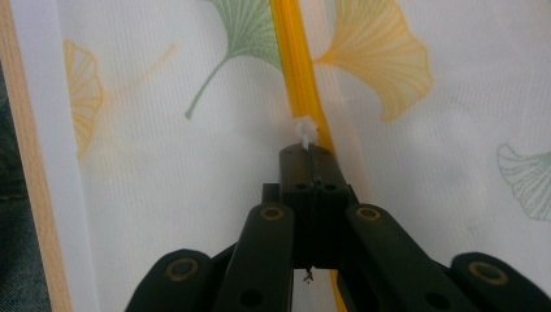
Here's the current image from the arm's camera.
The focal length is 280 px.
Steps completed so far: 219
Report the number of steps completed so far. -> 219 steps have been completed so far.
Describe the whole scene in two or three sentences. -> A black gripper reaches over white fabric printed with green and yellow fan-shaped leaves. A bright yellow strip runs down the fabric to the gripper's tips, where there is a small whitish piece. A light wood-coloured edge and some dark blue material show along the left side.
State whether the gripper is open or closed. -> The gripper's jaws are closed or very nearly closed.
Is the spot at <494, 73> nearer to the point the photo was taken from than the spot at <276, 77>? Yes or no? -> No.
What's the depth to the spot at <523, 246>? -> 0.12 m.
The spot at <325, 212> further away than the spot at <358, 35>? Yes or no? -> No.
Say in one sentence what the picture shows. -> The picture shows a black gripper at a small whitish piece on a yellow strip that runs along white, leaf-patterned fabric.
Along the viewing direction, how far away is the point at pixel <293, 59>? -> 0.11 m.
